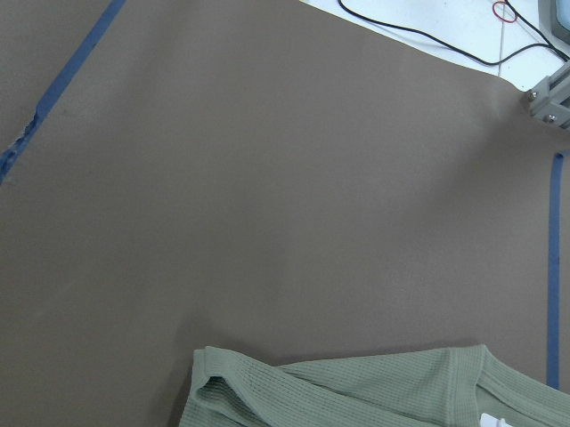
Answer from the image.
Distance (the surface at <240, 243>, the surface at <52, 243>) (inches) = 4.5
Distance (the surface at <557, 74>, the surface at <131, 212>) (inches) = 14.4
Distance (the surface at <508, 87>, the surface at <351, 140>) (inches) = 7.2
viewer distance to the surface at <131, 212> (inches) = 10.6
the surface at <240, 243> depth (inches) = 10.9
